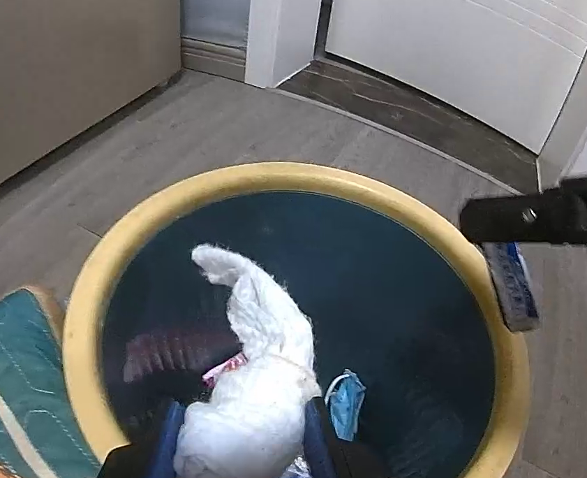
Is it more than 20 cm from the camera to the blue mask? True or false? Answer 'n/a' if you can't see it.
True.
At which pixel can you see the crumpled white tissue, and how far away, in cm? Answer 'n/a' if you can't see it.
<250, 418>, 11.1 cm
